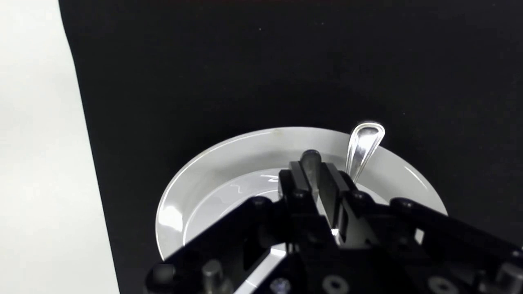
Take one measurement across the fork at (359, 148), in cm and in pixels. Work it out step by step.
True span ≈ 1.7 cm
Endpoints: (349, 142), (371, 155)
Apparent span = √((371 - 349)² + (155 - 142)²) = 26 px
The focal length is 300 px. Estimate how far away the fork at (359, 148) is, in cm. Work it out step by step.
Depth = focal length × true span / apparent span = 300 × 1.7 / 26 = 19.6 cm
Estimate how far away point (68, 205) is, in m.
0.303
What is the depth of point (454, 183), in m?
0.230
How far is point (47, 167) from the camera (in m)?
0.282
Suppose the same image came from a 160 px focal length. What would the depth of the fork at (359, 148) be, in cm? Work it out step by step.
Depth = focal length × true span / apparent span = 160 × 1.7 / 26 = 10.5 cm
